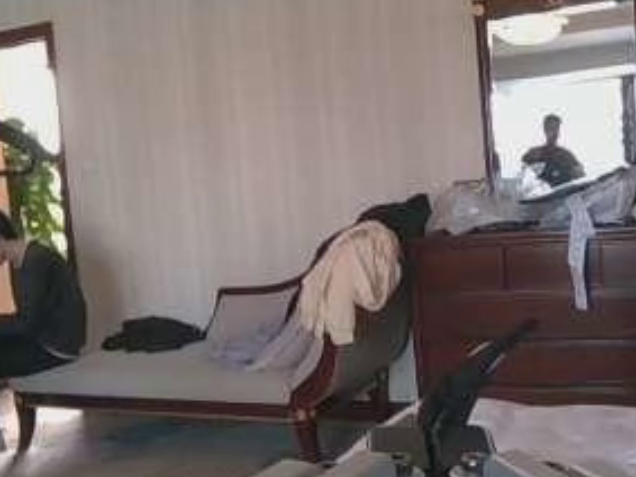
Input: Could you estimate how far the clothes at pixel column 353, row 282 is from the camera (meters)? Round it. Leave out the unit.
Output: 3.3
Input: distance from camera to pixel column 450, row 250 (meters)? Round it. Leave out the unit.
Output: 3.4
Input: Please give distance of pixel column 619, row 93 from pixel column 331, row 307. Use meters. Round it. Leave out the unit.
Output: 1.4
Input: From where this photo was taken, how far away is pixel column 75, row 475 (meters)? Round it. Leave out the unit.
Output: 3.8
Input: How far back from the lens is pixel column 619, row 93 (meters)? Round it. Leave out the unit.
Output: 3.5
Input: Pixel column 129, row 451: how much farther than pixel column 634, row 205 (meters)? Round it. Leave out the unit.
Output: 0.8
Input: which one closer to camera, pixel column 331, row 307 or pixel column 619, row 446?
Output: pixel column 619, row 446
